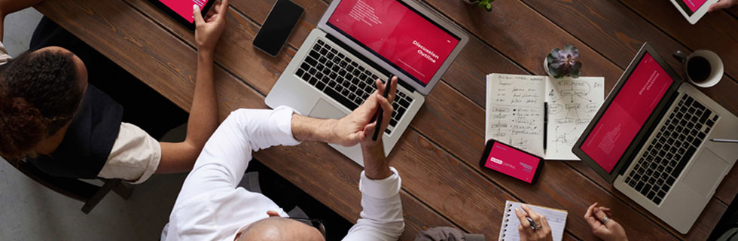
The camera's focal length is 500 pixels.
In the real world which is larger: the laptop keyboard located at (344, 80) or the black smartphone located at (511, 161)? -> the laptop keyboard
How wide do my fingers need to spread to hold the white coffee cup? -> approximately 8.8 centimetres
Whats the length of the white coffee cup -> approximately 12.8 centimetres
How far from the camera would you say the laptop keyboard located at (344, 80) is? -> approximately 114.2 centimetres
